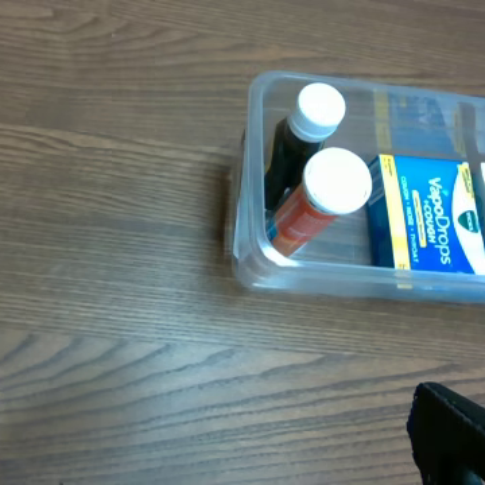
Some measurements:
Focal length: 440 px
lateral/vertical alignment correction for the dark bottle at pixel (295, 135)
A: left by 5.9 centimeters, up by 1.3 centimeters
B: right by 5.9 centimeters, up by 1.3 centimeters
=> B
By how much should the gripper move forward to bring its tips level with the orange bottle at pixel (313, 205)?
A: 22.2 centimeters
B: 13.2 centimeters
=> B
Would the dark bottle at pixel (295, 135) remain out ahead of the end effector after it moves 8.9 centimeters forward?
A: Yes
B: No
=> A
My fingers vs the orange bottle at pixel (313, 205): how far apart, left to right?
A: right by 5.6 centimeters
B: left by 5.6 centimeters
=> A
